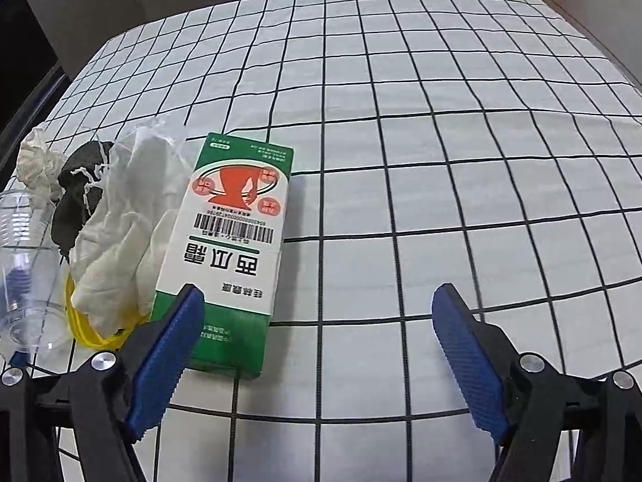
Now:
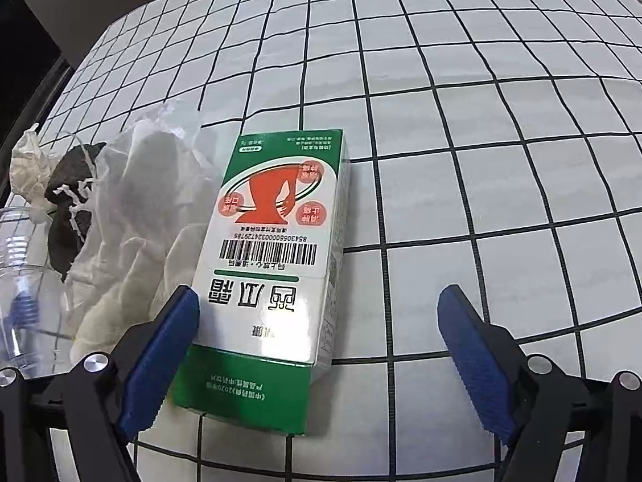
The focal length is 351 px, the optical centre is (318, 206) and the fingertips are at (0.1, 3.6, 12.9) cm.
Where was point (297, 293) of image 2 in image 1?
[258, 263]
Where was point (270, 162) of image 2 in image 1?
[237, 160]
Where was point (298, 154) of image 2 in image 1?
[259, 159]
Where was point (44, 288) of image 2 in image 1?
[38, 265]
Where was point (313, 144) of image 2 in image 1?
[272, 155]
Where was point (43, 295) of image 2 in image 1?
[36, 272]
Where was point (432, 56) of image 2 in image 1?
[382, 91]
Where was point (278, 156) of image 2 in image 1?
[243, 157]
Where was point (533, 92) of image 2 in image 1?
[464, 122]
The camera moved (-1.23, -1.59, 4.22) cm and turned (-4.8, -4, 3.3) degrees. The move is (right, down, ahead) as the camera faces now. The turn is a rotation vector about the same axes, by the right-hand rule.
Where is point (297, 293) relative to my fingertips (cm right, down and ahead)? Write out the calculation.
Match in image 1: (258, 263)
Lens distortion: small
Corrected for the turn = (258, 263) rotated by (4.8, 4, -3.3) degrees = (286, 235)
Shift in y = 235 - 293 = -58 px
Pixels from centre = 235 - 206 = 29 px
Depth = (focal length × move down - pixels from centre × move ahead) / shift = (351 × (-1.59) - 29 × 4.22) / (-58) = (-558.09 - 122.38) / (-58) = -680.47 / (-58) = 11.7 cm
Right of the camera = (x - centre x) × depth / focal length = (297 - 318) × 11.7 / 351 = -0.7 cm
Down from the camera = (y - centre y) × depth / focal length = (293 - 206) × 11.7 / 351 = 2.9 cm
From the fingertips = (right, down, depth) - fingertips = (-0.7, 2.9, 11.7) - (0.1, 3.6, 12.9) = (-0.8, -0.7, -1.2) cm
Would the fingertips close on that exact spot? yes
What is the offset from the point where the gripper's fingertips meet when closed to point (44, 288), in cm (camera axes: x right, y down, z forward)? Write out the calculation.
Match in image 1: (38, 265)
Lens distortion: noticeable, but triangulation still works here
Corrected for the turn = (38, 265) rotated by (4.8, 4, -3.3) degrees = (82, 247)
Shift in y = 247 - 288 = -41 px
Pixels from centre = 247 - 206 = 41 px
Depth = (focal length × move down - pixels from centre × move ahead) / shift = (351 × (-1.59) - 41 × 4.22) / (-41) = (-558.09 - 173.02) / (-41) = -731.11 / (-41) = 17.8 cm
Right of the camera ≈ -18.4 cm
Down from the camera ≈ 5.5 cm
From the fingertips = (right, down, depth) - fingertips = (-18.4, 5.5, 17.8) - (0.1, 3.6, 12.9) = (-18.5, 1.9, 4.9) cm
Would the fingertips close on that exact spot? no
